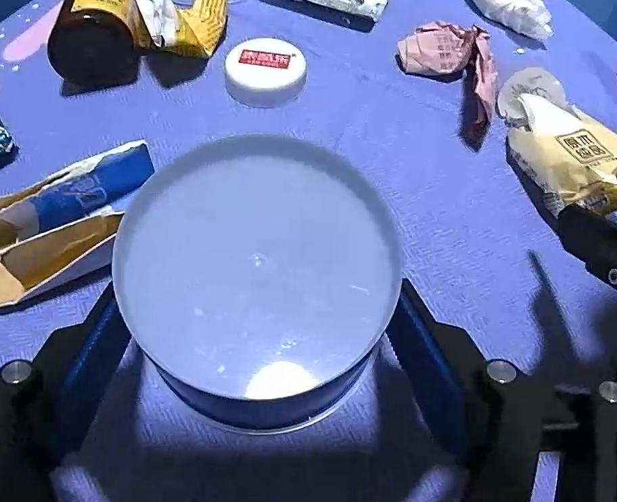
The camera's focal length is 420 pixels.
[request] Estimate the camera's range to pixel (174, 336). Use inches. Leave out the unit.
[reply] 3.5
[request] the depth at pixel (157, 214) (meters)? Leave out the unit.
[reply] 0.103
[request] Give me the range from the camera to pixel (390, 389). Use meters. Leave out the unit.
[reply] 0.136
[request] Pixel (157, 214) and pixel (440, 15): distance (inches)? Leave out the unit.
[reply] 9.0
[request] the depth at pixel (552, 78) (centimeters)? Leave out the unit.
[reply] 18.1
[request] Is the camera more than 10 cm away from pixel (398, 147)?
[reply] yep
